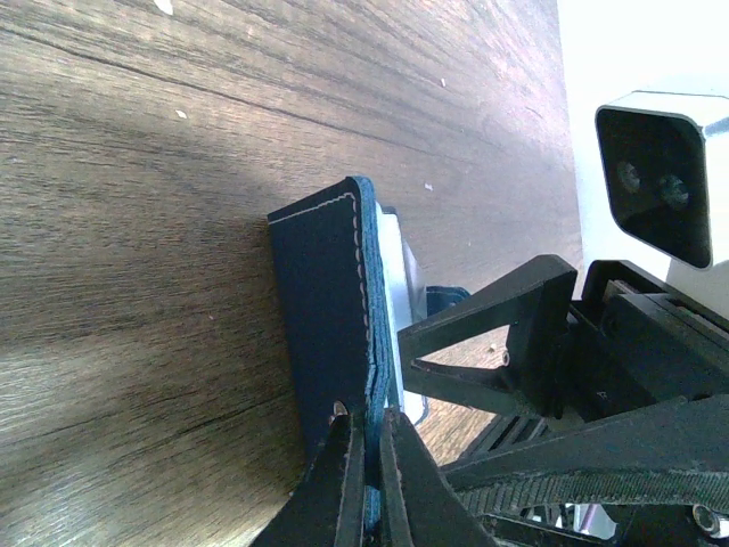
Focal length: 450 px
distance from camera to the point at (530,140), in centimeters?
~44.5 centimeters.

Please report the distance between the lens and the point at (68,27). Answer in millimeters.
~104 millimeters.

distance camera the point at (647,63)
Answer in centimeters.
~61.3 centimeters.

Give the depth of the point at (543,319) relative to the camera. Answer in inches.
~6.2 inches.

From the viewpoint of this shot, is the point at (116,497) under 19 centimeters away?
Yes.

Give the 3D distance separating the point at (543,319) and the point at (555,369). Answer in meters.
~0.025 meters.

